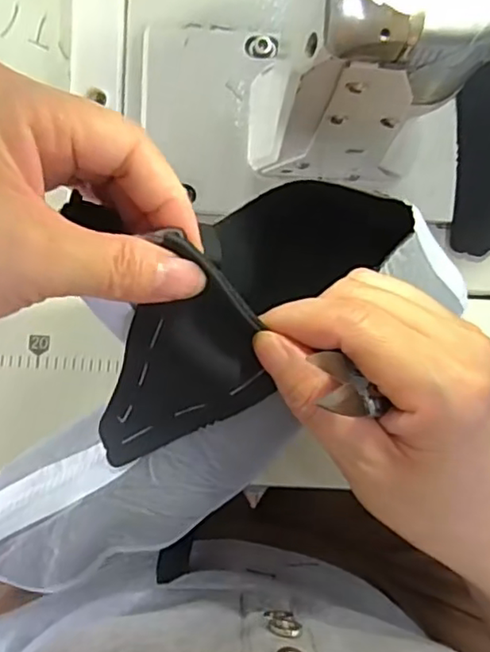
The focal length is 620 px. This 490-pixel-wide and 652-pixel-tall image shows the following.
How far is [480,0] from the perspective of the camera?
180 millimetres

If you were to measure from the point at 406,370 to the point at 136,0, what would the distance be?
283 millimetres

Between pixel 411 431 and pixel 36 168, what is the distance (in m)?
0.141

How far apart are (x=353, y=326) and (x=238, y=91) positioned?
0.654 ft

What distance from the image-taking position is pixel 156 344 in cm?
22.9

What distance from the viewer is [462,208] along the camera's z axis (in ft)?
1.141

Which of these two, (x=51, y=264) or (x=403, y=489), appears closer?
(x=51, y=264)

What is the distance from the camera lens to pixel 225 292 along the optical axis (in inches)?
8.45

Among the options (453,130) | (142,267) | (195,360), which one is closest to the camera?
(142,267)

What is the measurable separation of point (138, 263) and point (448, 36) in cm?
11.7

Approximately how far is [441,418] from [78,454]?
166 mm

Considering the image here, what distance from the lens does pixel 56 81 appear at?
0.377 m

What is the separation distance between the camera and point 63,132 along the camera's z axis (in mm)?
184

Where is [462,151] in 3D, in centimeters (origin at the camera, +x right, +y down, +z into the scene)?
(12.4, -9.9, 34.8)

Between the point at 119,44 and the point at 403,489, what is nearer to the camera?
the point at 403,489

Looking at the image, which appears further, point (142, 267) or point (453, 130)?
point (453, 130)

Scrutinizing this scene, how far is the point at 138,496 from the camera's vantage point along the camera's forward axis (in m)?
0.266

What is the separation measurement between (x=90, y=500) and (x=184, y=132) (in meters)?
0.206

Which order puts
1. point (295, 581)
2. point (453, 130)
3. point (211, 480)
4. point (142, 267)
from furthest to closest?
1. point (295, 581)
2. point (453, 130)
3. point (211, 480)
4. point (142, 267)

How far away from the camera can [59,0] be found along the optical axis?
1.255 feet

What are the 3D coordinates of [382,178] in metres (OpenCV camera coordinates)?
(0.077, -0.082, 0.343)

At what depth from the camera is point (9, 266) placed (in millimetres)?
166

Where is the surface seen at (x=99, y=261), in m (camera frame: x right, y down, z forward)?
(-0.043, -0.019, 0.185)
